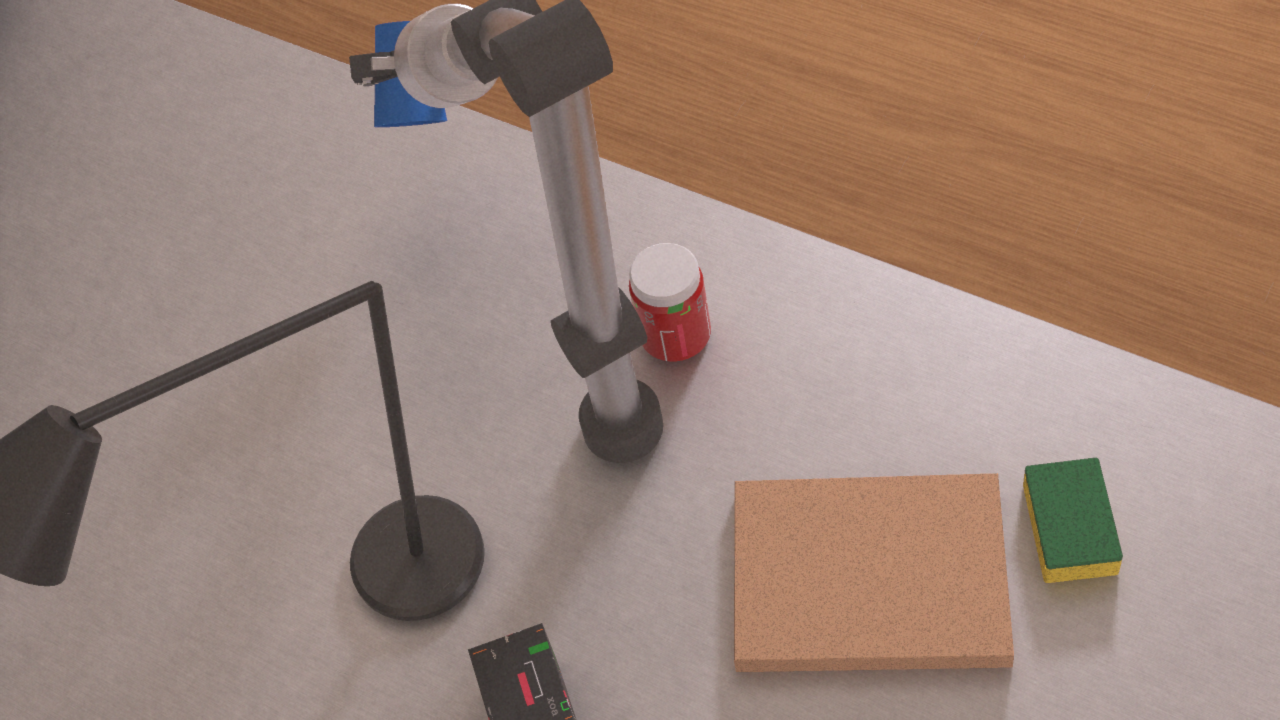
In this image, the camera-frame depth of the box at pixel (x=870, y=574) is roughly 4.8 feet.
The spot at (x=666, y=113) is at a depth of 8.8 feet.
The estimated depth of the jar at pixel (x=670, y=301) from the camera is 5.1 feet.
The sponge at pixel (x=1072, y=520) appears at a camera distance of 4.8 feet.
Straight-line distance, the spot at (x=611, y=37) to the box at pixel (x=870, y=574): 5.0 feet.
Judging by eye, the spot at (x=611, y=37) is 9.1 feet from the camera.
